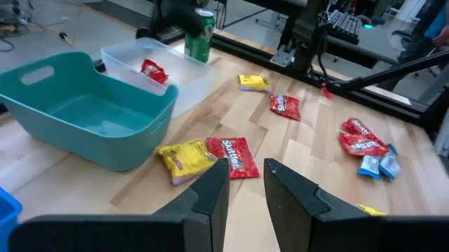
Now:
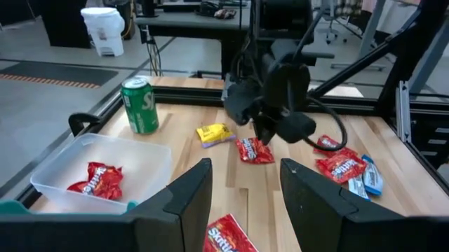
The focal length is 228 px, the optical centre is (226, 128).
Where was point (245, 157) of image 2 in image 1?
[274, 107]
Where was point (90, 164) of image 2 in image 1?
[145, 60]
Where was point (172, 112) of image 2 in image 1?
[222, 57]
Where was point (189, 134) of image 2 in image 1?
[231, 77]
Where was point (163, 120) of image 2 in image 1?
[212, 60]
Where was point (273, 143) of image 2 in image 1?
[304, 108]
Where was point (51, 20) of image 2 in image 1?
out of view
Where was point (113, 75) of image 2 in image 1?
hidden
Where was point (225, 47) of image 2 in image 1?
[287, 25]
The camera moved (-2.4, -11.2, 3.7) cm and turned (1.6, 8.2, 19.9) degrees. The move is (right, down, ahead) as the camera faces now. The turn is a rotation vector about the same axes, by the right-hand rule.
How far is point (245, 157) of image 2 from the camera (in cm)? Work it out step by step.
Same point in image 1: (274, 107)
Lens distortion: small
Corrected for the turn = (274, 107) rotated by (-1.6, -8.2, -19.9) degrees = (233, 104)
Parallax in y = 104 - 157 = -53 px
Pixels from centre = 104 - 128 = -24 px
Depth = (focal length × move down - pixels from centre × move ahead) / parallax = (228 × (-11.2) - (-24) × 3.7) / (-53) = (-2553.6 - (-88.8)) / (-53) = -2464.8 / (-53) = 46.5 cm
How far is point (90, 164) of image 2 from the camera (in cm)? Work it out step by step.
Same point in image 1: (145, 60)
Lens distortion: small
Corrected for the turn = (145, 60) rotated by (-1.6, -8.2, -19.9) degrees = (88, 102)
Parallax in y = 102 - 164 = -62 px
Pixels from centre = 102 - 128 = -26 px
Depth = (focal length × move down - pixels from centre × move ahead) / parallax = (228 × (-11.2) - (-26) × 3.7) / (-62) = (-2553.6 - (-96.2)) / (-62) = -2457.4 / (-62) = 39.6 cm
